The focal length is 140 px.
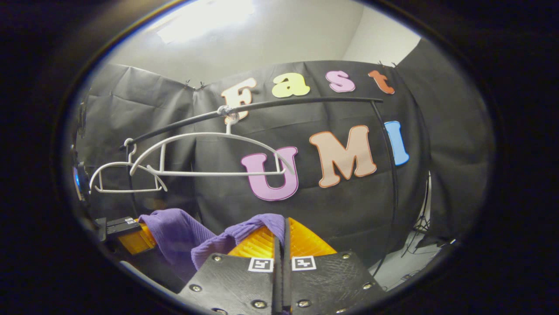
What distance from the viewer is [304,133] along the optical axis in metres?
0.70

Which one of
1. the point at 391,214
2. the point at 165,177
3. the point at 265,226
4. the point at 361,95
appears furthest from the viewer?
the point at 361,95

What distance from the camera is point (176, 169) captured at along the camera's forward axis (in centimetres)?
57.0

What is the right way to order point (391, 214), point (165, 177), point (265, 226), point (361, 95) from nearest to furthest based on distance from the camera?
point (265, 226) < point (165, 177) < point (391, 214) < point (361, 95)

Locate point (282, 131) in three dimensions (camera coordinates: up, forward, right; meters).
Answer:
(0.179, 0.720, 0.007)

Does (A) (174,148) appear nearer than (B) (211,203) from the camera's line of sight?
Yes

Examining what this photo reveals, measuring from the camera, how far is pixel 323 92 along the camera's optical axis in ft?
2.42

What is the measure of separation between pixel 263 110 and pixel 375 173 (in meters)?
0.75

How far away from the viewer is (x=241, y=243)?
88 millimetres

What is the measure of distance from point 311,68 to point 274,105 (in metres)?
0.80

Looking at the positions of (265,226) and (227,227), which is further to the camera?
(227,227)

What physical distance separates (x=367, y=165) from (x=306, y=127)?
0.40m

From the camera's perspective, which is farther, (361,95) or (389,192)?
(361,95)

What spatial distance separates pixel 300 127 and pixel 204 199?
70.9cm

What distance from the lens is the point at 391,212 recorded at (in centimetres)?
58.0

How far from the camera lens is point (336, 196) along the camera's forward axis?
0.65 metres

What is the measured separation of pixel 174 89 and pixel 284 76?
764 mm

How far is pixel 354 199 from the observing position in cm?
63.2

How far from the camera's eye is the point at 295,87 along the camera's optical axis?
0.76m

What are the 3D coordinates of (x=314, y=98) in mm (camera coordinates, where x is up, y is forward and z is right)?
(192, 338, 91)

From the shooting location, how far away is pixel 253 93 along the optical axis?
788mm

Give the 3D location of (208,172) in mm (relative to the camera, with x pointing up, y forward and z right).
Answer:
(-73, 724, -414)

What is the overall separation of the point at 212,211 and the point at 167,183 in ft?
1.02
